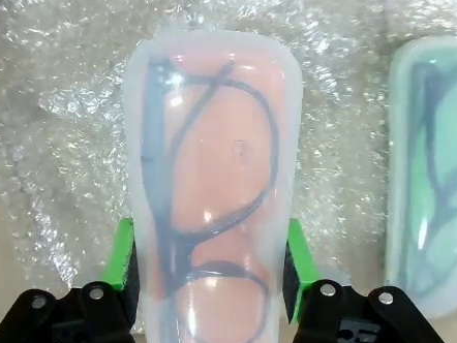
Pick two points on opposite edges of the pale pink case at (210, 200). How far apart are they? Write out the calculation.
Physical size ≈ 6.0 cm
Endpoints: (131, 204), (291, 196)
Size in pixels = √((291 − 131)² + (204 − 196)²) = 160 px
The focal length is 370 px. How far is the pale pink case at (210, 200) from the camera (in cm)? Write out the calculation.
Distance = focal length × physical size / size in pixels = 370 × 6.0 / 160 = 13.9 cm
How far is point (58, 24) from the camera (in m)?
0.170
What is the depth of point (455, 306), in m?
0.186
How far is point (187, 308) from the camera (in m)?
0.138
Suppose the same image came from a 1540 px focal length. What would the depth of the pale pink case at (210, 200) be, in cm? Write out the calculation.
Distance = focal length × physical size / size in pixels = 1540 × 6.0 / 160 = 57.8 cm
